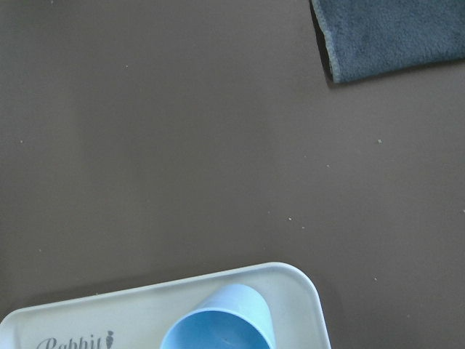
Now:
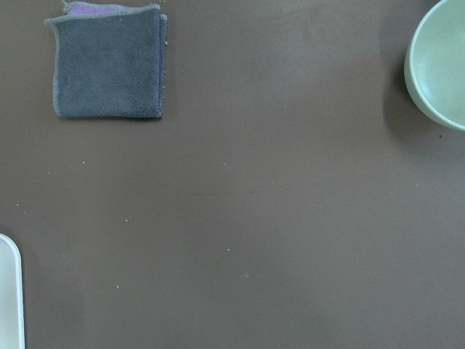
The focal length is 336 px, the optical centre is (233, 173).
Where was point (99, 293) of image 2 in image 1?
[445, 326]
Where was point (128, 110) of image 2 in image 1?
[448, 49]
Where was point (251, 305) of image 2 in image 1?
out of view
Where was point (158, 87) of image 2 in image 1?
out of view
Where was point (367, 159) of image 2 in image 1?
out of view
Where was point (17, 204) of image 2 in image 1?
[290, 218]
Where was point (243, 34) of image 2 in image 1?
out of view
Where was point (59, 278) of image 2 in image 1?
[376, 313]
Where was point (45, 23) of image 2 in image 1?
out of view
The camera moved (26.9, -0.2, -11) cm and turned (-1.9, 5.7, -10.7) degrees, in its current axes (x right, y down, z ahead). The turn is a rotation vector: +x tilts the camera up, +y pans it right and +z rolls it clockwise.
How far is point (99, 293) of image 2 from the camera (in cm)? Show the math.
Match in image 1: (445, 326)
Lens distortion: small
Corrected for the turn = (445, 326) rotated by (1.9, -5.7, 10.7) degrees = (370, 337)
Shift in x = 370 - 99 = 271 px
Pixels from centre = 370 - 233 = 137 px
Depth = (focal length * move right - pixels from centre * move ahead) / shift = (336 * 26.9 - 137 * (-11)) / 271 = (9038.4 - (-1507)) / 271 = 10545.4 / 271 = 38.9 cm
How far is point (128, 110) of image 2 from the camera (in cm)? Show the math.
Match in image 1: (448, 49)
Lens distortion: small
Corrected for the turn = (448, 49) rotated by (1.9, -5.7, 10.7) degrees = (424, 81)
Shift in x = 424 - 128 = 296 px
Pixels from centre = 424 - 233 = 191 px
Depth = (focal length * move right - pixels from centre * move ahead) / shift = (336 * 26.9 - 191 * (-11)) / 296 = (9038.4 - (-2101)) / 296 = 11139.4 / 296 = 37.6 cm
